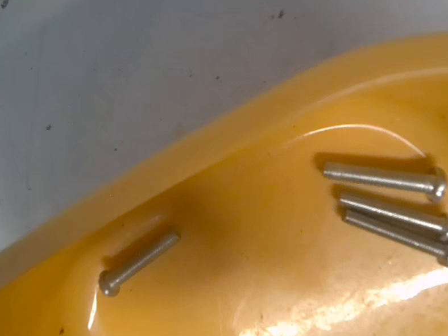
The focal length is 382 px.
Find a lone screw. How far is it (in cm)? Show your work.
Pixel: (138, 263)
Opposite edges: (101, 291), (167, 233)
Span in the image = √((167 − 101)² + (291 − 233)²) = 88 px
Physical span ≈ 3.1 cm
Distance = focal length × physical span / span in the image = 382 × 3.1 / 88 = 13.5 cm
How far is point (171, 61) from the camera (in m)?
0.125
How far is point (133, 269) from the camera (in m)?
0.134
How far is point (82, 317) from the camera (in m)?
0.139
